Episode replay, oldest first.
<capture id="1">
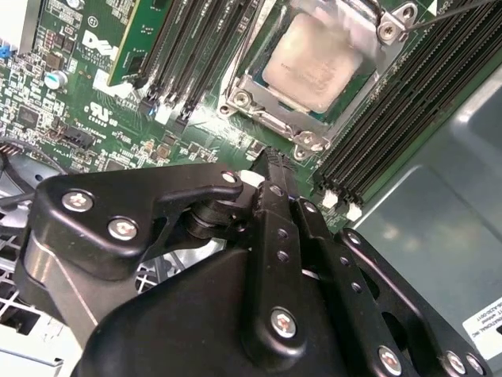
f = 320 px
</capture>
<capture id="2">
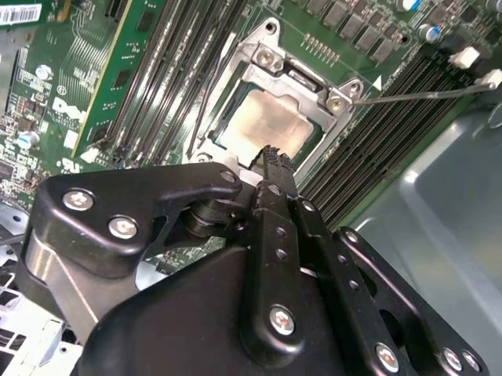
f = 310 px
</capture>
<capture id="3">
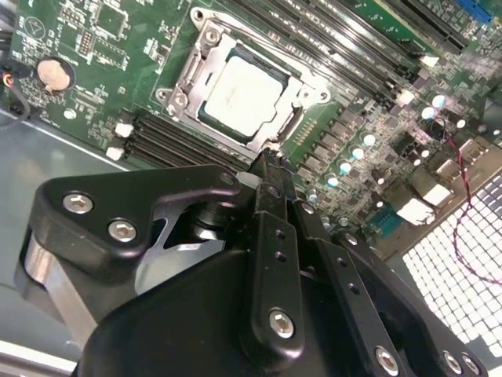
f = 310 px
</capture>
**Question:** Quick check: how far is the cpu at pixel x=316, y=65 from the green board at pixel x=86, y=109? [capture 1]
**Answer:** The distance of the cpu at pixel x=316, y=65 from the green board at pixel x=86, y=109 is about 0.137 m.

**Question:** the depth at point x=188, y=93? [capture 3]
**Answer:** The camera sees point x=188, y=93 at a depth of 0.205 m.

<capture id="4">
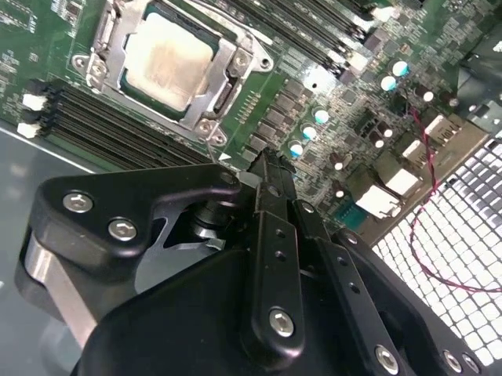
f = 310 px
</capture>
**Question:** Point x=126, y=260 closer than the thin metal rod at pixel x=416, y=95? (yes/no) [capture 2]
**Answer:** Yes

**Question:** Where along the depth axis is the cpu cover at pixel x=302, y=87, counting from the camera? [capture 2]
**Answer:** Relative to the camera, the cpu cover at pixel x=302, y=87 sits at a depth of 0.166 m.

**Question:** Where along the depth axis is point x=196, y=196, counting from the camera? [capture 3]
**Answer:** The distance from the camera to point x=196, y=196 is 0.096 m.

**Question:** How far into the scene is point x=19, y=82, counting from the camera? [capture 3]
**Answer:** The camera sees point x=19, y=82 at a depth of 0.209 m.

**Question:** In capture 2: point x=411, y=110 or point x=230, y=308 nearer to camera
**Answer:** From the camera's viewpoint, the closer of point x=411, y=110 and point x=230, y=308 is point x=230, y=308.

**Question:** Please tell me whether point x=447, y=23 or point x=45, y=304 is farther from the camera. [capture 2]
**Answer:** Of point x=447, y=23 and point x=45, y=304, the one with the larger depth is point x=447, y=23.

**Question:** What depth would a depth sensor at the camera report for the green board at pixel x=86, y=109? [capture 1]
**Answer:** Measured from the camera, the green board at pixel x=86, y=109 is 0.189 m away.

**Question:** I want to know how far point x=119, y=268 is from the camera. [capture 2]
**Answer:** The camera is separated from point x=119, y=268 by 0.066 m.

